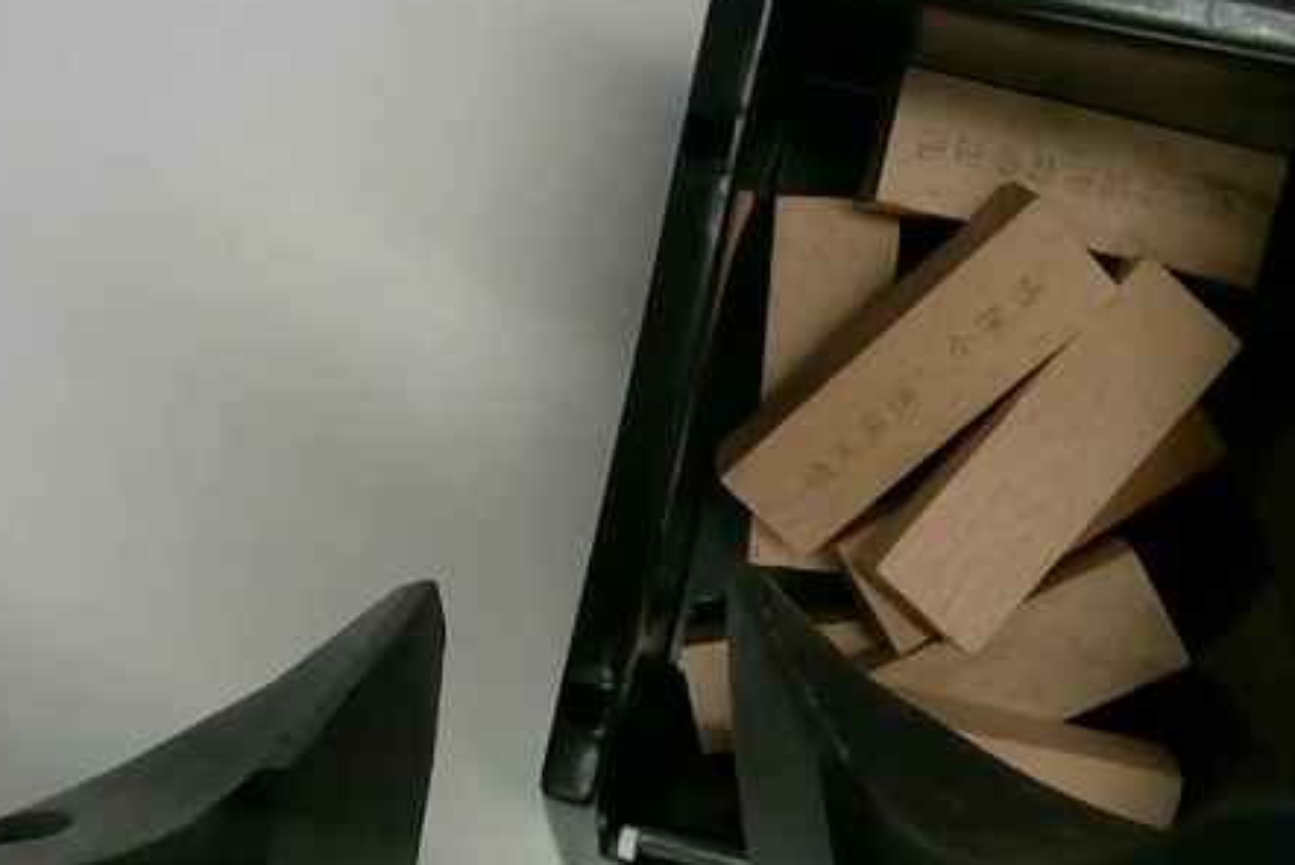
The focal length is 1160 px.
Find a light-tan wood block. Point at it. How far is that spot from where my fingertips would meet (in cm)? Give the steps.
Where the fingertips would meet: pixel (583, 607), depth ≈ 14.9 cm
Light-tan wood block: pixel (1149, 192), depth ≈ 20.8 cm
Ahead = object depth − fingertip depth = 20.8 − 14.9 = 5.9 cm
Right of the fingertips ≈ 10.0 cm
Down from the fingertips ≈ -6.7 cm
Distance = √(ahead² + right² + down²) = √(5.9² + 10.0² + (-6.7)²) = 13.4 cm
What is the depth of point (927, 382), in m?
0.205
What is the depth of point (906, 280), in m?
0.212
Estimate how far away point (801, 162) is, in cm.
23.0
